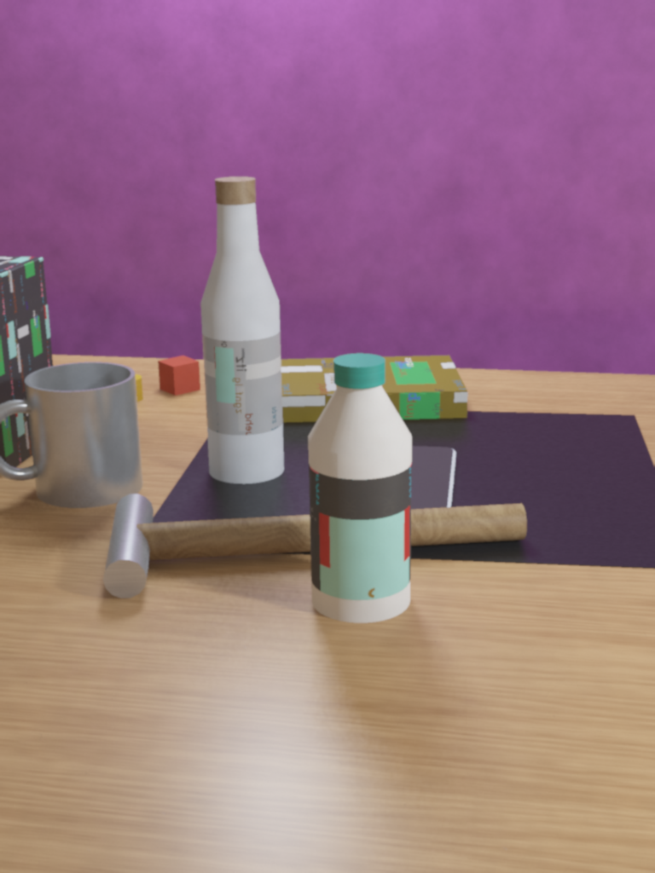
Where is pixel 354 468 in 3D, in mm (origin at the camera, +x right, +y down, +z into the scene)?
(15, 18, 669)

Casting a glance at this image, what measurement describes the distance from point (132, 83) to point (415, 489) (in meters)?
0.73

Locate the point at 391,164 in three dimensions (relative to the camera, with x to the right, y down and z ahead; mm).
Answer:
(74, -312, 1346)

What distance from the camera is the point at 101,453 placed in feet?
2.85

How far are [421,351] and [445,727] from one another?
857mm

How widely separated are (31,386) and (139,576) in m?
0.21

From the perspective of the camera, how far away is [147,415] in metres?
1.09

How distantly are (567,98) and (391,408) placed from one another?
0.74 metres

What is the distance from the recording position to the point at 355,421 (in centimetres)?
66.9

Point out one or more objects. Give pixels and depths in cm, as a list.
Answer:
- hammer (272, 536): 77.8 cm

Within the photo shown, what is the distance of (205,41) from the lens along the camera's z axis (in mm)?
1338

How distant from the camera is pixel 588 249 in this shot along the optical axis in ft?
4.39

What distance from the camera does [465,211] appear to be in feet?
4.42

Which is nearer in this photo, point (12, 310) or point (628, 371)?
point (12, 310)

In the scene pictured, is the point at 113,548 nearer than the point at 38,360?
Yes

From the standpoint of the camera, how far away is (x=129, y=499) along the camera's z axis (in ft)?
2.69

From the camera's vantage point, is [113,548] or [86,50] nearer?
[113,548]

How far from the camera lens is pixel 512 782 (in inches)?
21.66
